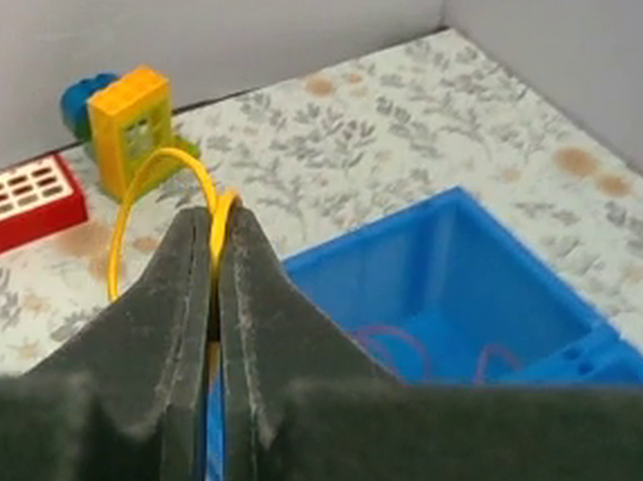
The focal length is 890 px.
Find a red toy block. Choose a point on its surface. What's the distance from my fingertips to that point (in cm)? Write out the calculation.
Where the fingertips would meet: pixel (217, 229), depth ~ 14.9 cm
Red toy block: pixel (32, 201), depth ~ 74.5 cm
Ahead = object depth - fingertip depth = 74.5 - 14.9 = 59.6 cm
Right of the fingertips ~ -16.1 cm
Down from the fingertips ~ 5.3 cm
Distance = sqrt(ahead**2 + right**2 + down**2) = sqrt(59.6**2 + (-16.1)**2 + 5.3**2) = 62.0 cm
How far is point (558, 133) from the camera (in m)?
0.847
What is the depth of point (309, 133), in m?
0.857
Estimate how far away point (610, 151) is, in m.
0.824
